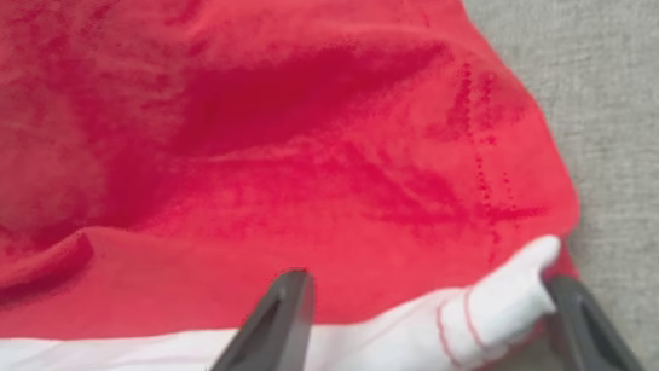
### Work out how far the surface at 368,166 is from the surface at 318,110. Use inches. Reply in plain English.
About 0.8 inches, straight-line.

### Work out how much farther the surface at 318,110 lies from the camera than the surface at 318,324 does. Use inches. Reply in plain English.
1.1 inches behind.

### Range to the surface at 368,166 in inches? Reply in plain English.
The depth is 5.6 inches.

